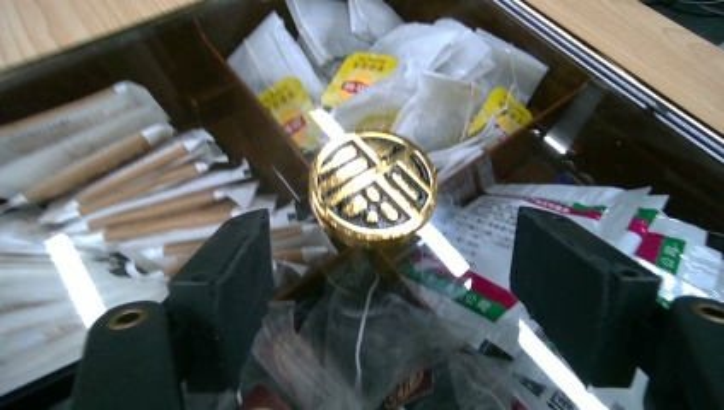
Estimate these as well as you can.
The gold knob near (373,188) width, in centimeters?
3.1 cm
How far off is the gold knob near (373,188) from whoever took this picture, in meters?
0.092 m
